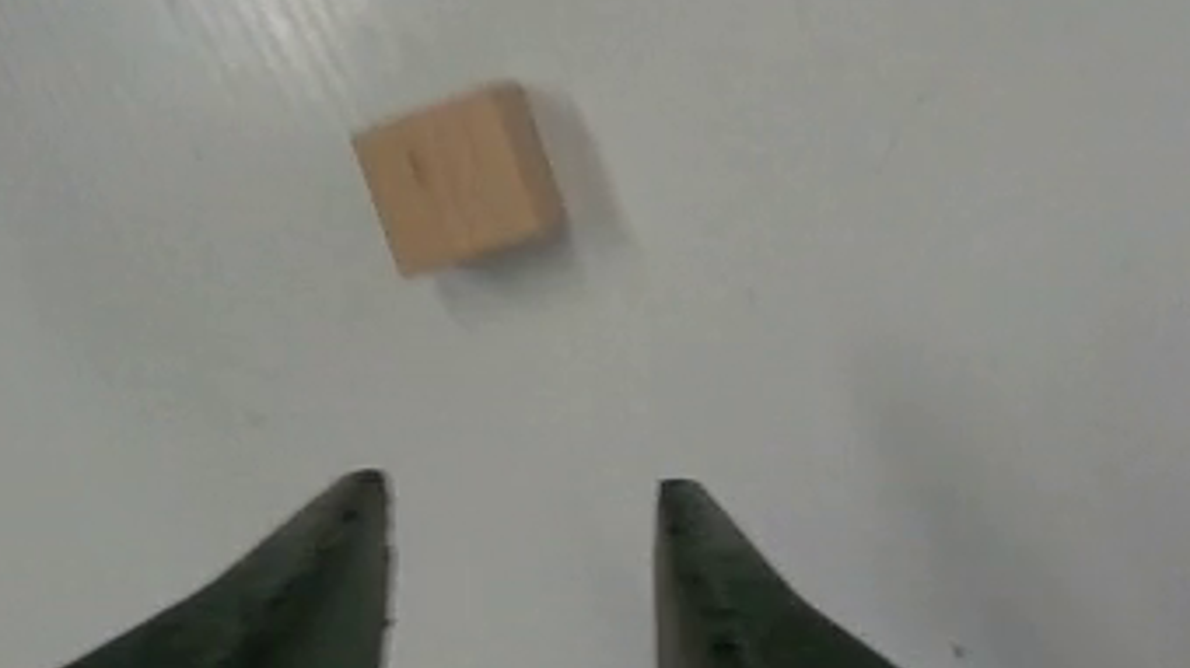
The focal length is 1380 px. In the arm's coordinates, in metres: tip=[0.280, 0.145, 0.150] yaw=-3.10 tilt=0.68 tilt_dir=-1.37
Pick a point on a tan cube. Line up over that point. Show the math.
Tan cube: pixel (456, 169)
Spot straight below the gripper: (638, 282)
Offset right in the picture ≈ -0.032 m
Offset up in the picture ≈ 0.025 m
Picture right, in the arm's axes = (cos(yaw), sin(yaw)) = (cos(-3.10), sin(-3.10)) = (-0.999, -0.042)
Picture up, in the arm's axes = (-sin(yaw), cos(yaw)) = (0.042, -0.999)
Move = offset right × picture right + offset up × picture up = -0.032 × (-0.999, -0.042) + 0.025 × (0.042, -0.999) = (0.033, -0.024) m
New position = tip + move = (0.280, 0.145) + (0.033, -0.024) = (0.313, 0.121) m
Distance to move = √(0.033² + (-0.024)²) = 0.041 m
Already lined up (within 0.02 m)? 0.041 ≥ 0.02, so no
